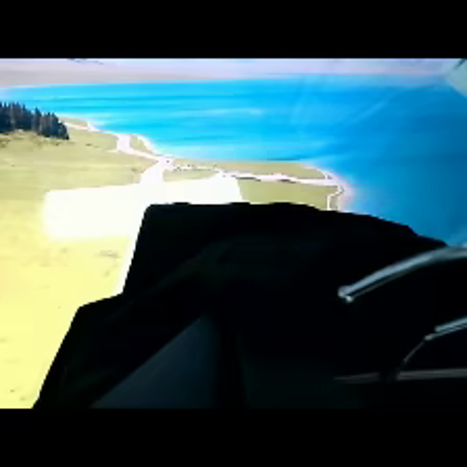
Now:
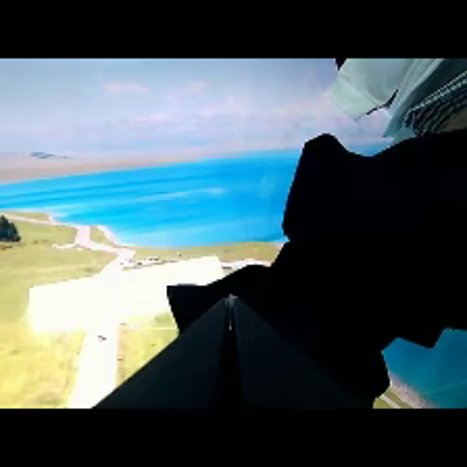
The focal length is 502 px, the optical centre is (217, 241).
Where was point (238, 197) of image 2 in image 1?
[281, 123]
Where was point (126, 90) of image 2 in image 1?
out of view
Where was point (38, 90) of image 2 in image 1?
out of view
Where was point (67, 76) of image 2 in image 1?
out of view
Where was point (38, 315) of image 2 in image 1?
[61, 236]
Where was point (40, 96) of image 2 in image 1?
out of view
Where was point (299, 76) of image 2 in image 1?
out of view
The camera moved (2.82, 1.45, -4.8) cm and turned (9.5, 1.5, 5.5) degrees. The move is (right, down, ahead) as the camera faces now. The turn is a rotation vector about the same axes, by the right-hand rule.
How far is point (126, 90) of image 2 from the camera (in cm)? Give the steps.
Match in image 1: out of view, so can't triangulate
Estimated depth ≈ 81.8 cm
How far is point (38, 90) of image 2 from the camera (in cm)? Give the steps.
Match in image 1: out of view, so can't triangulate
Estimated depth ≈ 75.6 cm
